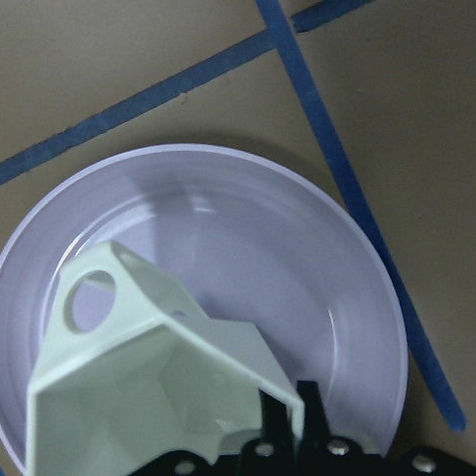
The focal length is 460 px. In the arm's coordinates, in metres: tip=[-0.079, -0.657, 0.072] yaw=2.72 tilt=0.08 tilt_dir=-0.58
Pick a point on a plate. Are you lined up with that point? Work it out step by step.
Plate: pixel (268, 253)
Spot straight below the gripper: (294, 342)
Gap right in the picture ≈ -0.012 m
Gap up in the picture ≈ 0.045 m
Picture right, in the arm's axes = (cos(yaw), sin(yaw)) = (cos(2.72), sin(2.72)) = (-0.912, 0.409)
Picture up, in the arm's axes = (-sin(yaw), cos(yaw)) = (-0.409, -0.912)
Move = gap right × picture right + gap up × picture up = -0.012 × (-0.912, 0.409) + 0.045 × (-0.409, -0.912) = (-0.007, -0.046) m
Target = tip + move = (-0.079, -0.657) + (-0.007, -0.046) = (-0.086, -0.703) m
Distance to move = √((-0.007)² + (-0.046)²) = 0.047 m
Lined up (within 0.02 m)? 0.047 ≥ 0.02, so no
